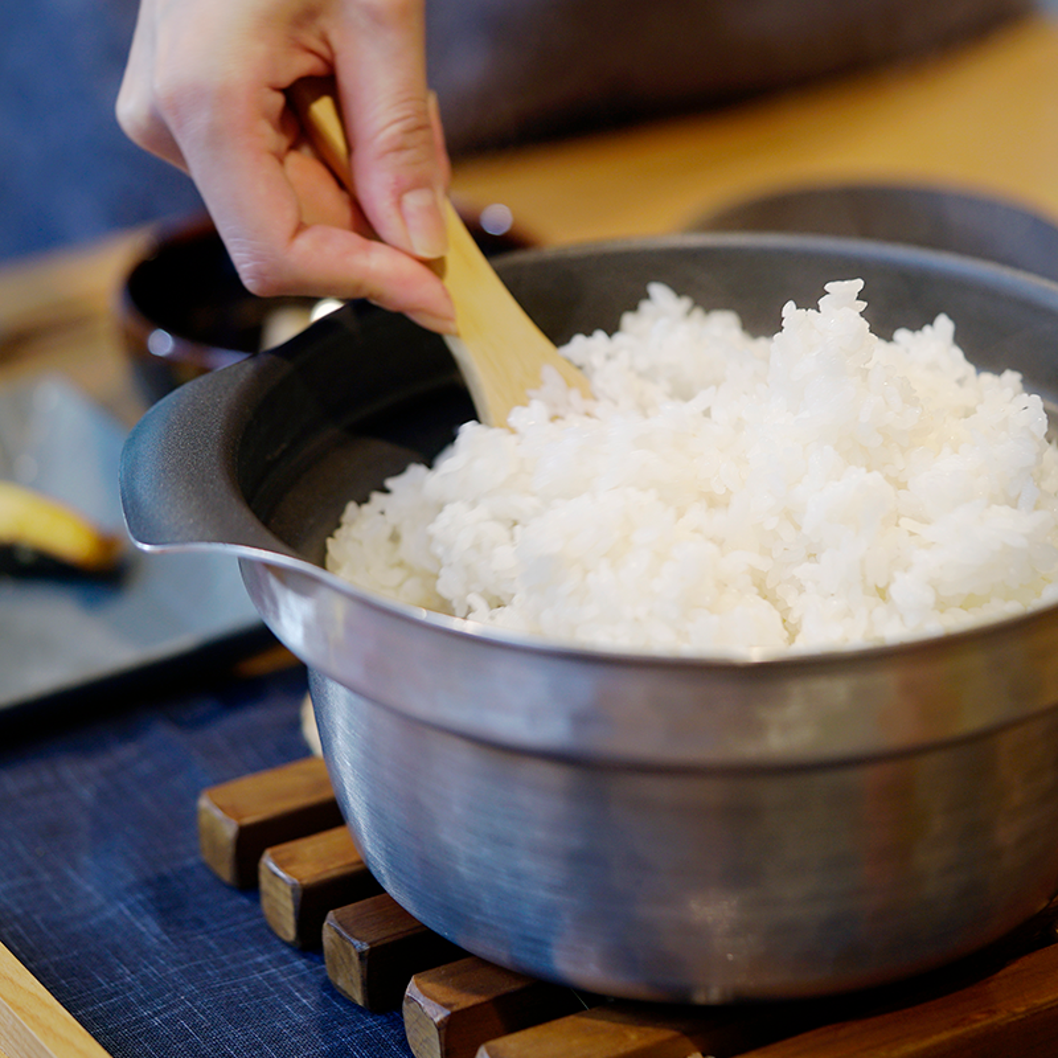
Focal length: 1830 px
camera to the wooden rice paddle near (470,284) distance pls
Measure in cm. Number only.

54.1

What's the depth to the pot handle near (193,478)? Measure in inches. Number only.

17.2

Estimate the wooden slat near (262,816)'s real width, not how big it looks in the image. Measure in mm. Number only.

23

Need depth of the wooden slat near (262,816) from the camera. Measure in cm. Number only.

53.3

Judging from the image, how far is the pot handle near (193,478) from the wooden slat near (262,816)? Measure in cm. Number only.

13.7

